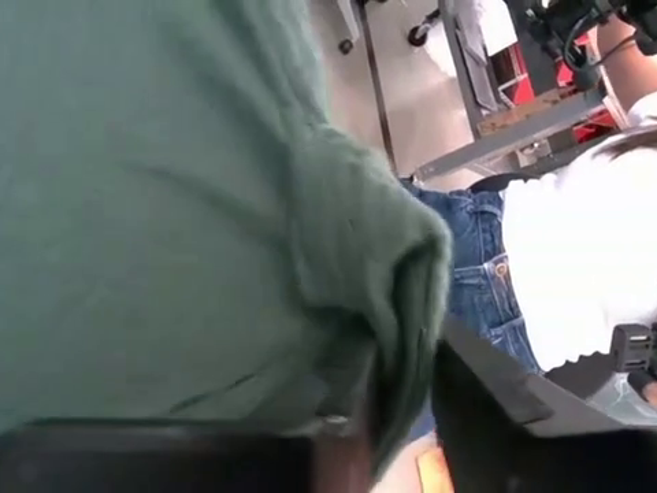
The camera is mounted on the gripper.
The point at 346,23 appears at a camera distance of two hundred twenty-nine centimetres.
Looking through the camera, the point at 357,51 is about two hundred thirty centimetres away.
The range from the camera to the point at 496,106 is two hundred thirty-five centimetres.
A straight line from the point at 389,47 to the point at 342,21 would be forty-three centimetres long.
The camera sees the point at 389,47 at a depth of two hundred fifty-nine centimetres.
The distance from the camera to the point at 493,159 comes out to one hundred eighty-eight centimetres.
